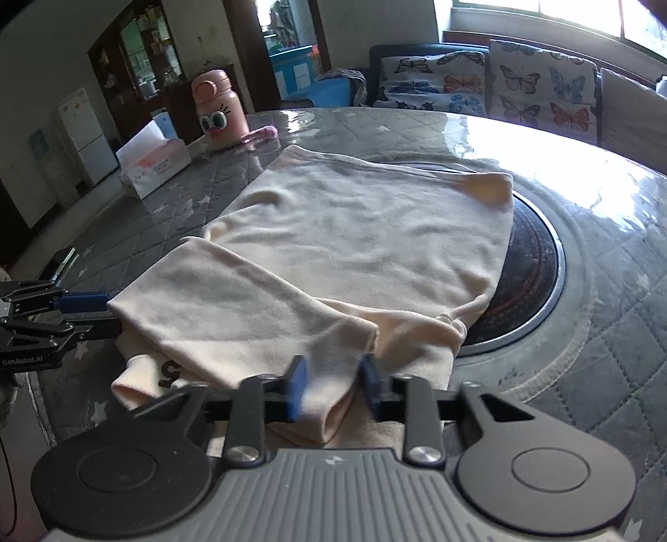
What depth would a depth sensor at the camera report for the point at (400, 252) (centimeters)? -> The depth is 23.7 cm.
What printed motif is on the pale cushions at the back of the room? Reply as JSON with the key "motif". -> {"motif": "butterflies"}
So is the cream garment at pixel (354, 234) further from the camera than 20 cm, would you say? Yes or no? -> yes
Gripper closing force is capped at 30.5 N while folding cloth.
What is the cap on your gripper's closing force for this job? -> The closing force is capped at 30.5 N.
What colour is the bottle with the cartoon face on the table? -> The bottle is pink.
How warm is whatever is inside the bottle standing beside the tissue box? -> I can't tell how warm the bottle's contents are from a photo.
